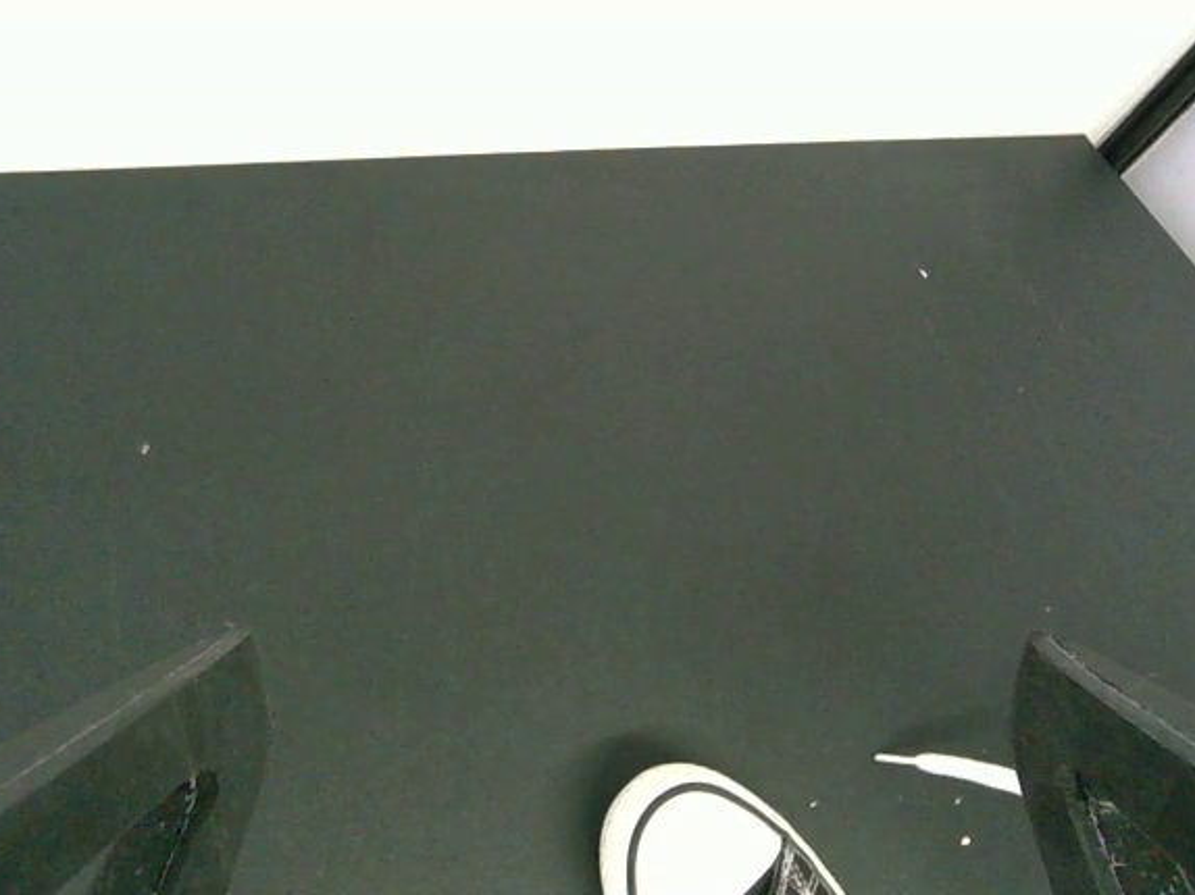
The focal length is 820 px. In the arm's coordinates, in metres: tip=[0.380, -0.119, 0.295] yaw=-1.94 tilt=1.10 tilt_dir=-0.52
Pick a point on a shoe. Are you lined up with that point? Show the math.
Shoe: at (685, 831)
Going straight down, the gripper lands at: (437, 893)
Error right in the picture ≈ 0.091 m
Error up in the picture ≈ 0.021 m
Picture right, in the arm's axes = (cos(yaw), sin(yaw)) = (cos(-1.94), sin(-1.94)) = (-0.361, -0.933)
Picture up, in the arm's axes = (-sin(yaw), cos(yaw)) = (0.933, -0.361)
Move = error right × picture right + error up × picture up = 0.091 × (-0.361, -0.933) + 0.021 × (0.933, -0.361) = (-0.013, -0.092) m
Target = tip + move = (0.380, -0.119) + (-0.013, -0.092) = (0.367, -0.211) m
Distance to move = √((-0.013)² + (-0.092)²) = 0.093 m
Lined up (within 0.02 m)? 0.093 ≥ 0.02, so no
